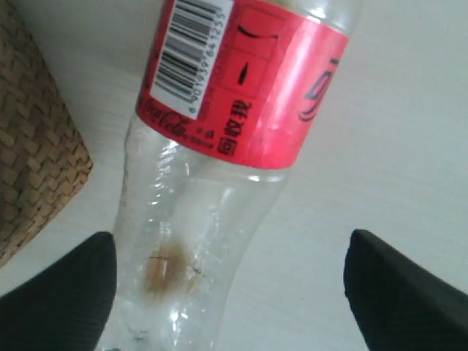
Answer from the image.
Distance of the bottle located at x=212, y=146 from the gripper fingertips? Approximately 3.9 cm.
